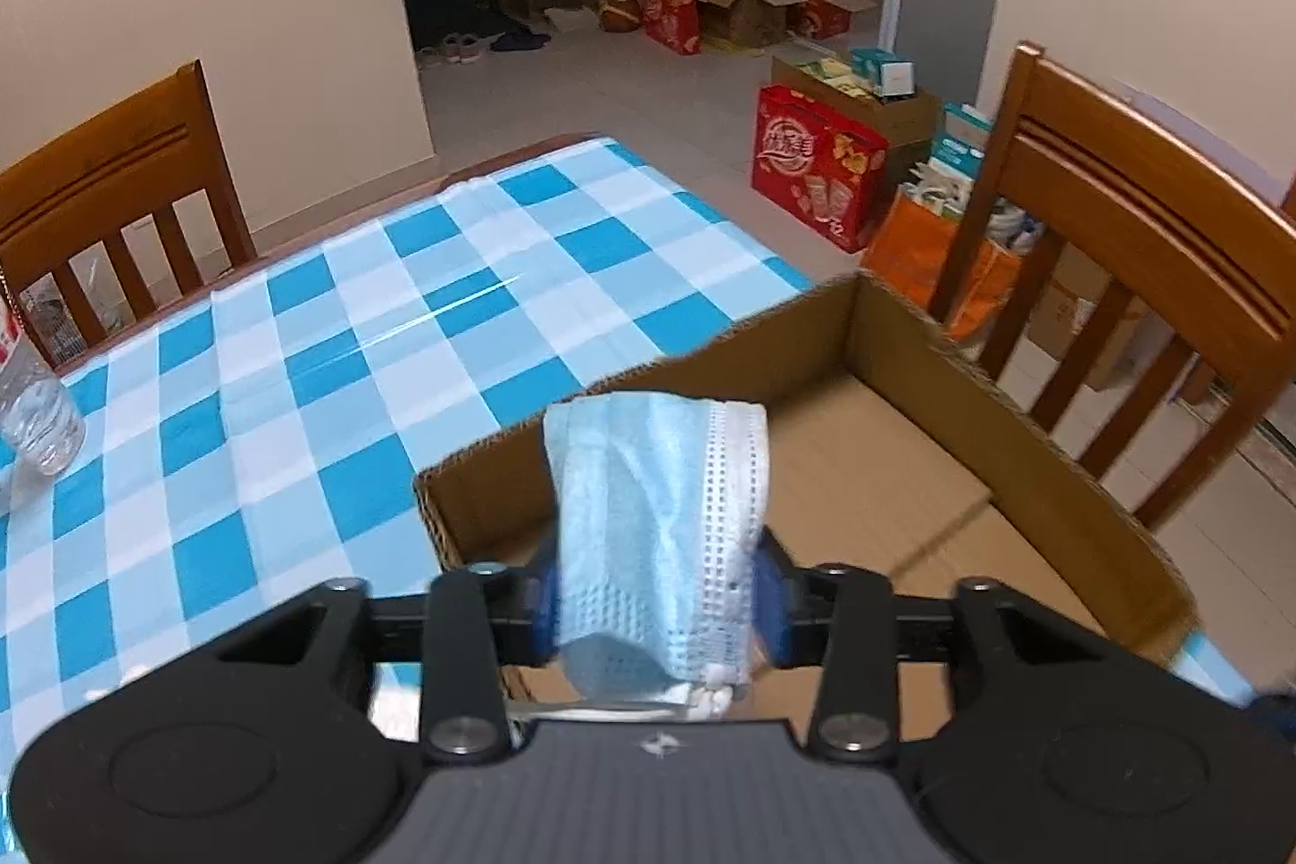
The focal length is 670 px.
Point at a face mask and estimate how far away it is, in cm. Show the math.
Location: (659, 480)
Endpoints: (559, 554), (751, 554)
Size in the image = 751 − 559 = 192 px
True size ≈ 3.6 cm
Depth = focal length × true size ÷ size in the image = 670 × 3.6 ÷ 192 = 12.6 cm
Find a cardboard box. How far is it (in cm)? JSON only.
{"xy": [812, 162], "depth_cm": 162.5}
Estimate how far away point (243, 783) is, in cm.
4.3
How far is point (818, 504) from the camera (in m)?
0.311
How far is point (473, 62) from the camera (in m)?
2.742
